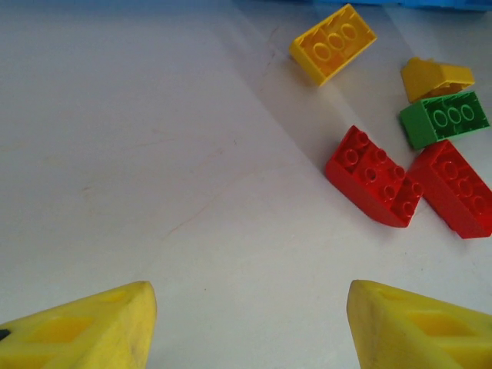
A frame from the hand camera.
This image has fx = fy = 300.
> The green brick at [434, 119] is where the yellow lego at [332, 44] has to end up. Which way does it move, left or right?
right
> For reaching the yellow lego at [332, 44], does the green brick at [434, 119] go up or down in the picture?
up
